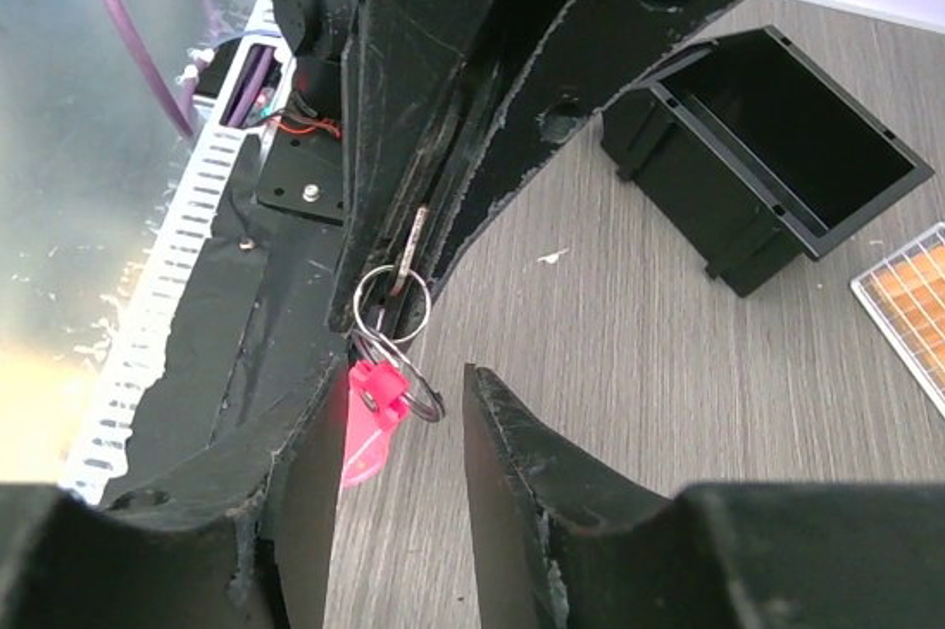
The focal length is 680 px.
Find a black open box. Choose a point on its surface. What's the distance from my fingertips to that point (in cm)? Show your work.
Where the fingertips would meet: pixel (401, 379), depth ≈ 14.9 cm
Black open box: pixel (775, 143), depth ≈ 47.8 cm
Ahead = object depth - fingertip depth = 47.8 - 14.9 = 32.9 cm
Right of the fingertips ≈ 26.0 cm
Down from the fingertips ≈ -12.7 cm
Straight-line distance = √(ahead² + right² + down²) = √(32.9² + 26.0² + (-12.7)²) = 43.8 cm
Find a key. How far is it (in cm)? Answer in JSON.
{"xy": [413, 243], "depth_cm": 14.6}
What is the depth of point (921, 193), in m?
0.50
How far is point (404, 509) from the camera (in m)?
0.35
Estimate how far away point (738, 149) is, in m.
0.50
